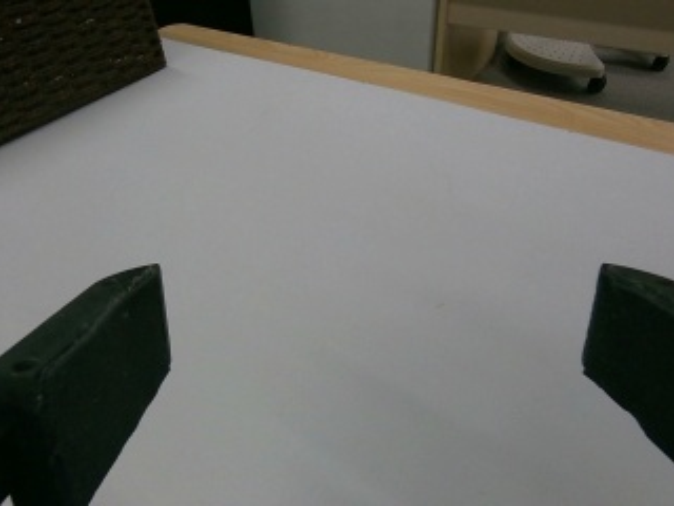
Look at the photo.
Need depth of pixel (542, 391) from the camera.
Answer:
211 millimeters
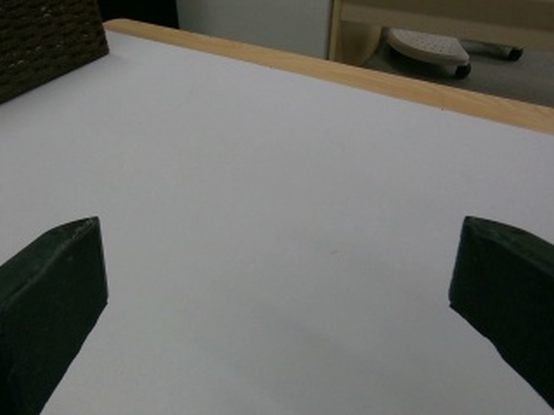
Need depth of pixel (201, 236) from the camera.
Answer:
261 millimeters
